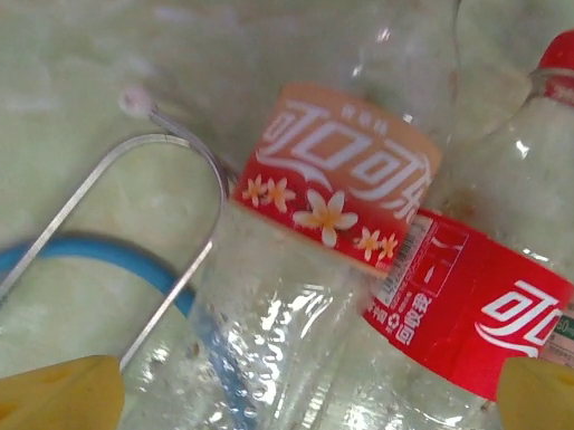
Operator: I'm aiming for the red label at <464, 304>: left or right from here?
Robot: right
Operator: Tool tip moves 61 millimeters along its heading. Still short of the red label at <464, 304> afterwards? (yes/no)
Robot: no
